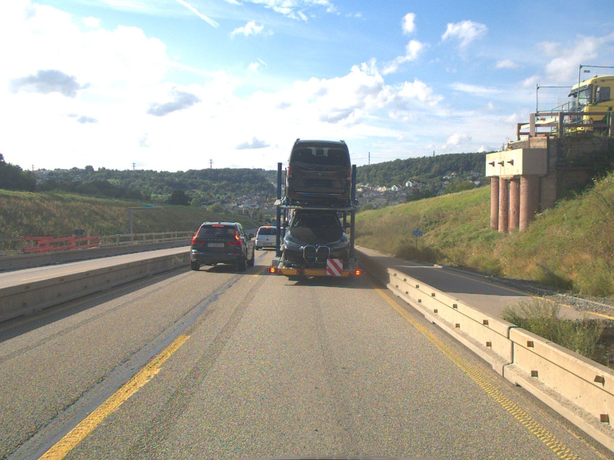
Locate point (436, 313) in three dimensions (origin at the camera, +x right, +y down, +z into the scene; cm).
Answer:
(214, 131, 1020)

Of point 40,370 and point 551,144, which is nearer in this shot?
point 40,370

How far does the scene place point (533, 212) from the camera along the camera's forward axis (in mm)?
29921

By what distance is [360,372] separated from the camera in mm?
6585

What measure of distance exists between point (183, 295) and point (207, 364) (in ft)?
21.8

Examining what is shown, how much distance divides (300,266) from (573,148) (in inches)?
733

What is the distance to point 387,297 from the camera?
13652mm

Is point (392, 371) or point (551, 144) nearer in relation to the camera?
point (392, 371)

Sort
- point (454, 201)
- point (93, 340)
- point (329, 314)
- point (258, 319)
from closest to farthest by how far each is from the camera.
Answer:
point (93, 340)
point (258, 319)
point (329, 314)
point (454, 201)

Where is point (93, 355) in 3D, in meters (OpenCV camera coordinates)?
(-2.47, 1.38, 7.22)

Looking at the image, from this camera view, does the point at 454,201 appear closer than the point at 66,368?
No

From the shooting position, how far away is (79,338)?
8.28 m

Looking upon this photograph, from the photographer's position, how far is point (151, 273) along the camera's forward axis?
1856 cm

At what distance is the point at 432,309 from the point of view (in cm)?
1064

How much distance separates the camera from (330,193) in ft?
55.4

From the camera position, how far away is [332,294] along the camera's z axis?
46.8 ft

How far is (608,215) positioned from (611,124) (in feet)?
29.7

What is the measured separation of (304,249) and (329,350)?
871cm

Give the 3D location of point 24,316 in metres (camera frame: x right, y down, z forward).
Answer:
(-4.56, 1.34, 10.09)

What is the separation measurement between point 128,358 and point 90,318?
3.33 metres

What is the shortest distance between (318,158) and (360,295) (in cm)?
434

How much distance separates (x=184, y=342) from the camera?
8113 millimetres

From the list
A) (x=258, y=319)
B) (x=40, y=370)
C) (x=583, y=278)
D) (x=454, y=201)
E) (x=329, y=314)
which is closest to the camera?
(x=40, y=370)
